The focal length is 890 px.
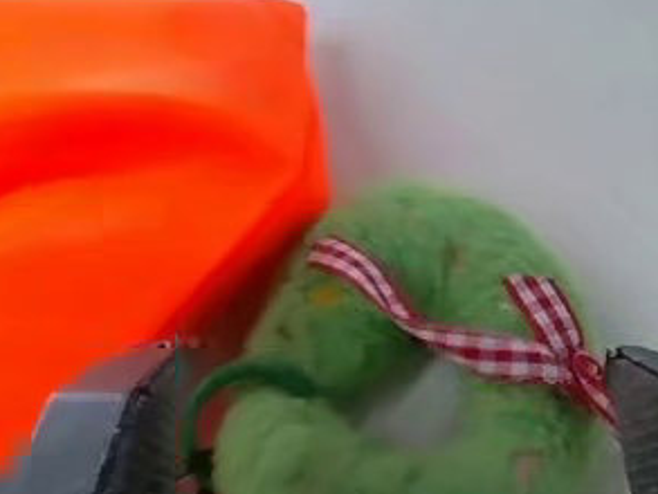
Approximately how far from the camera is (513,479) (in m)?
0.117

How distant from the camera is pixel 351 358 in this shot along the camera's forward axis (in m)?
0.143

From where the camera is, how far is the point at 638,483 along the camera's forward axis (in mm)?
100

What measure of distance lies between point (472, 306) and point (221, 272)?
0.041 meters

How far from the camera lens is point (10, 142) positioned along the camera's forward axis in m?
0.152

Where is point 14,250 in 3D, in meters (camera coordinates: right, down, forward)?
(-0.049, 0.001, 0.139)

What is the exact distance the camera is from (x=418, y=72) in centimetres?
20.1

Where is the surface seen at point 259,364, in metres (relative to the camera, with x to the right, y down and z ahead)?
(-0.011, 0.019, 0.139)

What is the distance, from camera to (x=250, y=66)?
17.2cm

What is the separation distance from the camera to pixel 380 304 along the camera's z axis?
143mm

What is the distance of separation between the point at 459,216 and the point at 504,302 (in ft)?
0.063

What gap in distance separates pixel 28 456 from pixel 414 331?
8.0 centimetres

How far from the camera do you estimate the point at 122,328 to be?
136 millimetres

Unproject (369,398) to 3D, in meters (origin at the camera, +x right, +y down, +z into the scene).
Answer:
(0.007, 0.025, 0.146)

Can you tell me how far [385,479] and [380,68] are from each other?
11.2cm

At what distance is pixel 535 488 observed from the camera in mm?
117

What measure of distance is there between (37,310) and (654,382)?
0.090m
